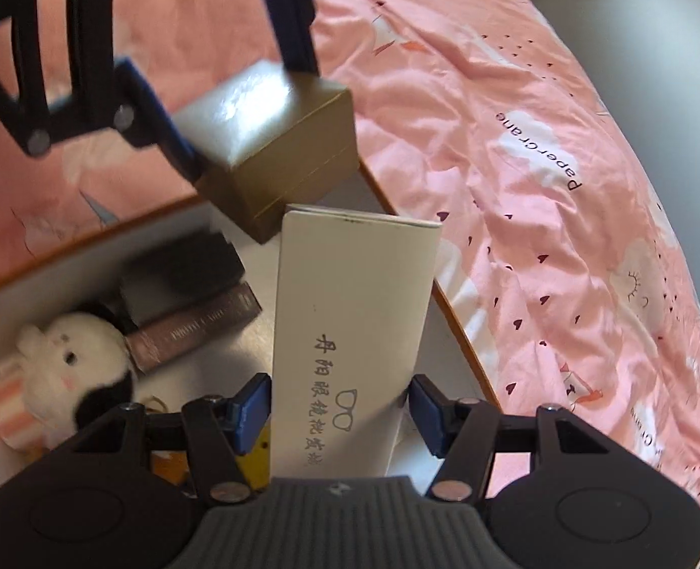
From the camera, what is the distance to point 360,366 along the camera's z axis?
128 millimetres

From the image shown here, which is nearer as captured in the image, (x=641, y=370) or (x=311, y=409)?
(x=311, y=409)

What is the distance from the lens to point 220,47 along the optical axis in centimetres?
31.5

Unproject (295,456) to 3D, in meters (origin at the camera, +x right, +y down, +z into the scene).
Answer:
(-0.021, 0.067, 0.137)

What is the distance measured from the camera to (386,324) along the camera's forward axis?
4.90 inches

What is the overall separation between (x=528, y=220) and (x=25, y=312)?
50.4 centimetres

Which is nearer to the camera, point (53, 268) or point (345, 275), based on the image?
point (345, 275)

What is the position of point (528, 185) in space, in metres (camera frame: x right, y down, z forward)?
(0.251, -0.140, 0.479)

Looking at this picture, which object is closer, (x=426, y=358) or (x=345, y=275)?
(x=345, y=275)

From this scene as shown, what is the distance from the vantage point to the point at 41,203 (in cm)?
22.9

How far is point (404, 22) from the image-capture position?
47.1 cm

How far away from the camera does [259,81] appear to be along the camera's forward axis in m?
0.14

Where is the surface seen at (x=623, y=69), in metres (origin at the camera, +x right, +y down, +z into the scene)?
(1.246, -0.979, 1.169)

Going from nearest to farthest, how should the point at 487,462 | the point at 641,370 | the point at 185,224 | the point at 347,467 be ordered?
1. the point at 487,462
2. the point at 347,467
3. the point at 185,224
4. the point at 641,370

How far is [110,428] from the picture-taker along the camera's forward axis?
0.07 m

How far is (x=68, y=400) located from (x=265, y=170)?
0.538ft

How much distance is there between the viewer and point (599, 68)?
1265 mm

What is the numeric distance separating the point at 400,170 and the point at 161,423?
1.054ft

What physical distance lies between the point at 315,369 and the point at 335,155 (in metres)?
0.08

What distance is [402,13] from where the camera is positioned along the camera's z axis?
48.7cm

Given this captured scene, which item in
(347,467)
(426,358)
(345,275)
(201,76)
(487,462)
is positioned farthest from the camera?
(201,76)

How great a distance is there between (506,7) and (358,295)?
997 mm

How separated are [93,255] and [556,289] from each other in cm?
46.9
